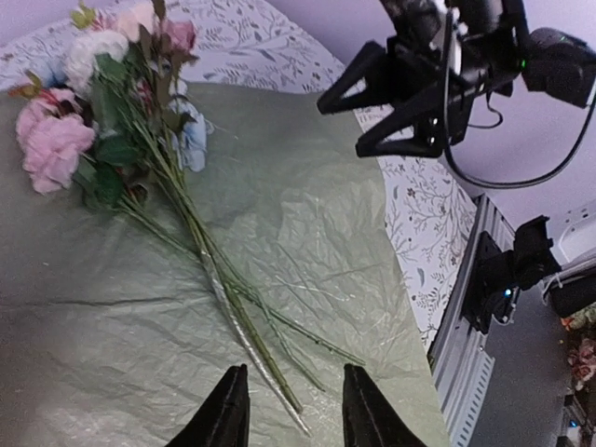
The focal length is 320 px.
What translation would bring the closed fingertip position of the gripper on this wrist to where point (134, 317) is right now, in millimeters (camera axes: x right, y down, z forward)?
(-135, 30, 140)

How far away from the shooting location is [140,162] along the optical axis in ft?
0.857

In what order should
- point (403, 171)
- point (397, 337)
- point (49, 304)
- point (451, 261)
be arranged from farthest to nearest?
point (403, 171) > point (451, 261) > point (397, 337) > point (49, 304)

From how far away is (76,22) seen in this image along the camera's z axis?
0.250 m

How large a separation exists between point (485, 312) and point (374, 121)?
0.367 m

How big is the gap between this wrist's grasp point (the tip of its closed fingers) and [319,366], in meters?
0.221

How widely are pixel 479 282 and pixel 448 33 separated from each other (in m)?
0.407

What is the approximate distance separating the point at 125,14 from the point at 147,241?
0.233 metres

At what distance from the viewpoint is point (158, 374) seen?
0.219m

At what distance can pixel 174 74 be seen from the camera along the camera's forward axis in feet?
0.936

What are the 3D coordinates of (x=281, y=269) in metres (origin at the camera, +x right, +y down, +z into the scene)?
(-0.014, 0.050, 0.315)

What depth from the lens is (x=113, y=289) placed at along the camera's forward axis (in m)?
0.235

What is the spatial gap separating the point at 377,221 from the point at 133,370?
31.0cm

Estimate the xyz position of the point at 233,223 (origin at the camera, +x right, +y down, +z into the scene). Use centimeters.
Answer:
(-6.1, 0.4, 31.1)

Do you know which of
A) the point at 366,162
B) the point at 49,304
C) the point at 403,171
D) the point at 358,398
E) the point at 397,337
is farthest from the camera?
the point at 403,171

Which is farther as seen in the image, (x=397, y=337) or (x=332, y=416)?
(x=397, y=337)

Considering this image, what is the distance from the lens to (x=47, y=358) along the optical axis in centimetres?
17.3

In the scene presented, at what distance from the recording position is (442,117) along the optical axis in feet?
0.669

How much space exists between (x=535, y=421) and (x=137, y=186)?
0.755 meters

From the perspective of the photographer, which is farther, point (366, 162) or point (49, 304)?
point (366, 162)

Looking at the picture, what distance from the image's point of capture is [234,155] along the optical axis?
0.341m

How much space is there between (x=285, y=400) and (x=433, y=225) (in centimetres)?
34.5

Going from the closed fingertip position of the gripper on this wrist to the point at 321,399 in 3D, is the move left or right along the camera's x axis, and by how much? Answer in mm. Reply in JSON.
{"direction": "right", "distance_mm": 26}

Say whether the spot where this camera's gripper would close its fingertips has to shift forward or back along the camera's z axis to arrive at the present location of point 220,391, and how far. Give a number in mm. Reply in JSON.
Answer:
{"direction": "back", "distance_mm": 18}

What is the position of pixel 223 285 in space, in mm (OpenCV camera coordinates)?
(-66, 61, 283)

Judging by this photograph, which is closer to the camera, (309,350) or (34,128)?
(34,128)

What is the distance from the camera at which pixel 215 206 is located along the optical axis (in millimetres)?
313
